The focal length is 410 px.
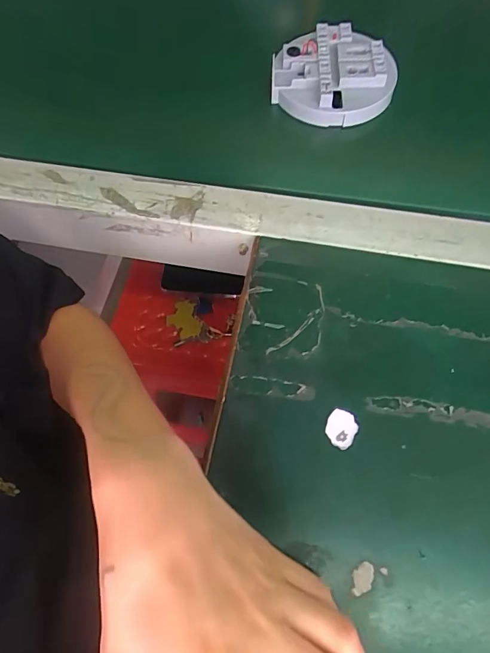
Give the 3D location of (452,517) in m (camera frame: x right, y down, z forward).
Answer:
(0.112, 0.104, 0.223)

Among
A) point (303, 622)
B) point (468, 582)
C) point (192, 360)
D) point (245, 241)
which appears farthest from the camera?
point (192, 360)

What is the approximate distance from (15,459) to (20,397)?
3.7 cm

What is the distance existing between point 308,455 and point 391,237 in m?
0.16

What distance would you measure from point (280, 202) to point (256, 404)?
0.500 feet

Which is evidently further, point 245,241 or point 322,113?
point 322,113

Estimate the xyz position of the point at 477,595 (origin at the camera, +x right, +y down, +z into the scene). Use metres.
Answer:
(0.117, 0.136, 0.208)

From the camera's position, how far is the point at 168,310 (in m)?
0.59

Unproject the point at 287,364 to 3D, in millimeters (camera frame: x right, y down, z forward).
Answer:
(27, 24, 256)

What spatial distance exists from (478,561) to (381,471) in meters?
0.06

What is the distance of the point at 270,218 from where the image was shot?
0.30 metres

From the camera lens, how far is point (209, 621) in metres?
0.16

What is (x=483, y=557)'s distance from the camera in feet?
0.70

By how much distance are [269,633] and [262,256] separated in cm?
21.0

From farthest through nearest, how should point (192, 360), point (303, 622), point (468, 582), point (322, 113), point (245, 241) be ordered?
point (192, 360) > point (322, 113) > point (245, 241) > point (468, 582) > point (303, 622)

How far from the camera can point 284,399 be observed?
24.7cm

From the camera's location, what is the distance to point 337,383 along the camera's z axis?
25.0 centimetres

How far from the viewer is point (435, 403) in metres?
0.24

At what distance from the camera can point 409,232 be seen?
28.9cm

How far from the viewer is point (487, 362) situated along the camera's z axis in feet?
0.83

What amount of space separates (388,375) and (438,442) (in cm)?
4.6

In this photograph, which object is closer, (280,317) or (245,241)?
(280,317)
